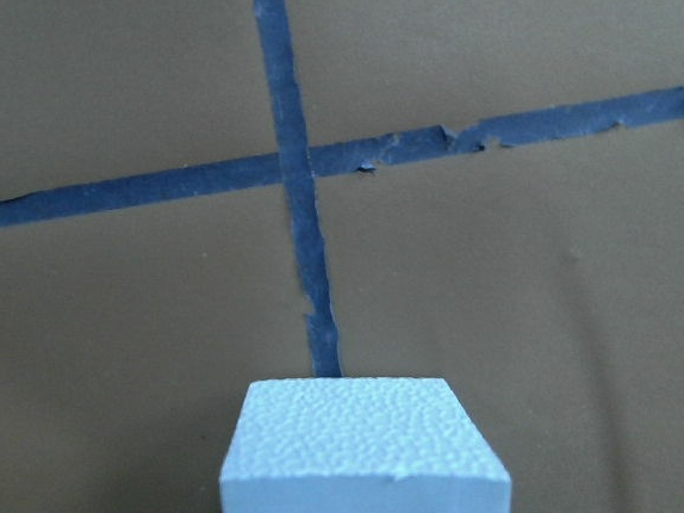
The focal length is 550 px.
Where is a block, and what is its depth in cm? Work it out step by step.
Position in the image: (319, 444)
Edges: (230, 445), (487, 445)
Size in pixels = 487 − 230 = 257 px
True size ≈ 5.8 cm
Depth = focal length × true size ÷ size in pixels = 550 × 5.8 ÷ 257 = 12.4 cm
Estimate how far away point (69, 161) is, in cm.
18.0
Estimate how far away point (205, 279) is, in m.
0.177
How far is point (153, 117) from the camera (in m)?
0.178
